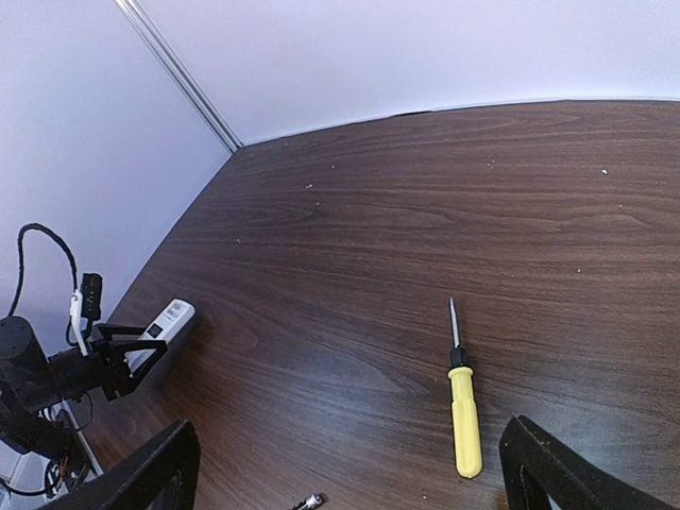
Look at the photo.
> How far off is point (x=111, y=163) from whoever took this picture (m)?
The depth is 0.648 meters.
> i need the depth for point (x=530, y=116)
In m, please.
It's 0.427 meters away.
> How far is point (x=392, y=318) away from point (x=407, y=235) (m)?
My estimate is 0.104 meters.
